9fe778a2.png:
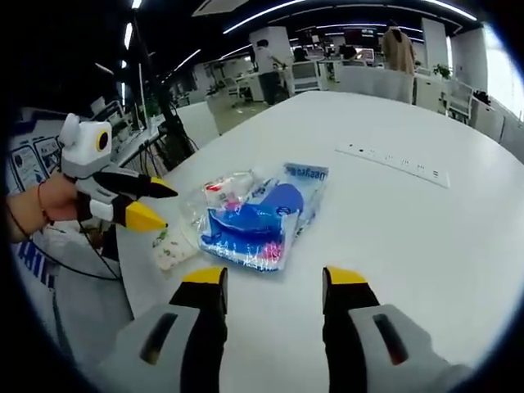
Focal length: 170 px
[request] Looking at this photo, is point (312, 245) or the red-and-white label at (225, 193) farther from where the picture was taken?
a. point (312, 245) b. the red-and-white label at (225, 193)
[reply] b. the red-and-white label at (225, 193)
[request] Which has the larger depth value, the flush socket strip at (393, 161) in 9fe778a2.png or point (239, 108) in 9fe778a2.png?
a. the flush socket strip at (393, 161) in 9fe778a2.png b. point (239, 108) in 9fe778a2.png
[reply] b. point (239, 108) in 9fe778a2.png
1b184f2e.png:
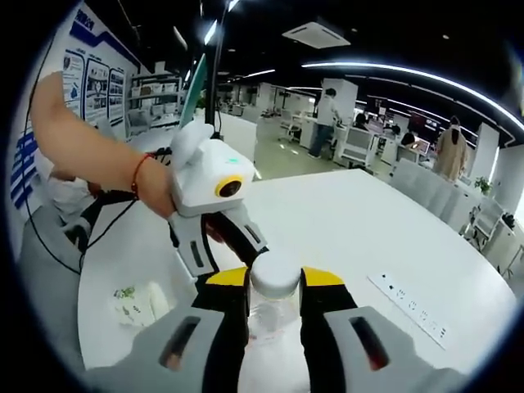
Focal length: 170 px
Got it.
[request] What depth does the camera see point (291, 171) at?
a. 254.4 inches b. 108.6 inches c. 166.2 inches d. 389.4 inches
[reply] b. 108.6 inches
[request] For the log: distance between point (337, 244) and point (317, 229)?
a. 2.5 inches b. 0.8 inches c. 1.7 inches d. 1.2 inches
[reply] a. 2.5 inches
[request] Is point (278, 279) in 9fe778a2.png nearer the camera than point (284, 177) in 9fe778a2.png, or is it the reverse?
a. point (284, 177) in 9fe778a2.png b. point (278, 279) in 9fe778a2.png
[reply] b. point (278, 279) in 9fe778a2.png
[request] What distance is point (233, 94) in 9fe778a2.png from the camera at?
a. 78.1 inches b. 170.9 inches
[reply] b. 170.9 inches
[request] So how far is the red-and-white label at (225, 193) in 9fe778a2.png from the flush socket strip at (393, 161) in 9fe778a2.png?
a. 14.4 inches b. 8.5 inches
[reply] a. 14.4 inches
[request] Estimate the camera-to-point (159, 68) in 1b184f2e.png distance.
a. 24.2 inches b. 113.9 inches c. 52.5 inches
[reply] b. 113.9 inches
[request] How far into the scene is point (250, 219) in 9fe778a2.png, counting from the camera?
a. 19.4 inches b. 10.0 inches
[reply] b. 10.0 inches
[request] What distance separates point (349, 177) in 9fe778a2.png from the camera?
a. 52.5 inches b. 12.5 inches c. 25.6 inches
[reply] b. 12.5 inches
